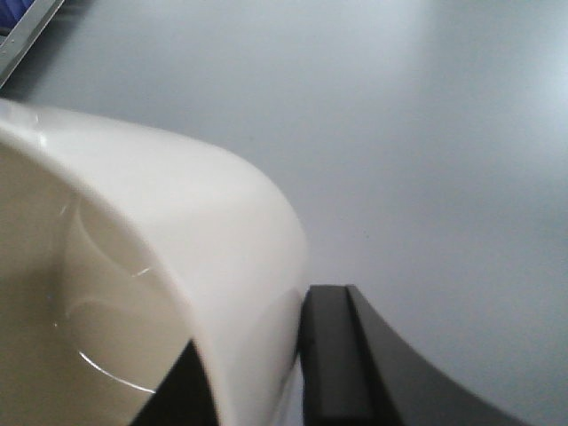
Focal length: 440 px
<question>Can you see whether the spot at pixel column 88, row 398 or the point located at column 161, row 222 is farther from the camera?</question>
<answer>The spot at pixel column 88, row 398 is the more distant one.</answer>
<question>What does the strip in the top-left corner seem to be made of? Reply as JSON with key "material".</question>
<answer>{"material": "metal"}</answer>
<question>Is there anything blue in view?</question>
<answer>Yes, there is a bit of blue in the top-left corner.</answer>
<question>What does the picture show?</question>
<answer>A close-up of a smooth, curved, off-white hollow object beside dark gripper fingers, over a plain grey surface.</answer>
